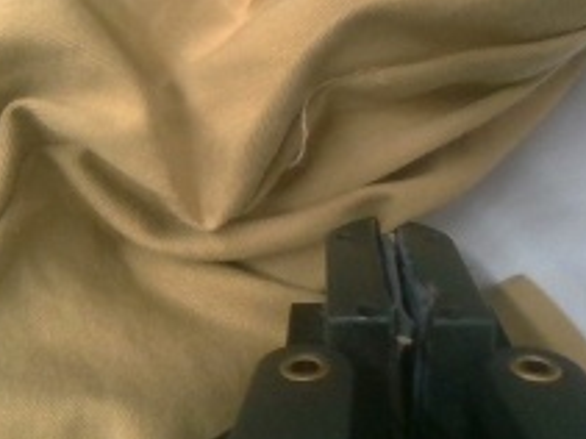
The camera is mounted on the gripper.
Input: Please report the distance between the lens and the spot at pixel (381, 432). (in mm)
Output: 80 millimeters
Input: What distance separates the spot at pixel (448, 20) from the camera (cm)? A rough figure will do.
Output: 10 centimeters
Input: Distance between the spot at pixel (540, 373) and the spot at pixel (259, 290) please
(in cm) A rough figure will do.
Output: 6 centimeters
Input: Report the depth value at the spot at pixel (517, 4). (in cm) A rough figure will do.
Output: 9 centimeters
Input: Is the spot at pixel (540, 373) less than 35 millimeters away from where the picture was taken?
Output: no
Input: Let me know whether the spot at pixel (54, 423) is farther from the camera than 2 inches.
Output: yes
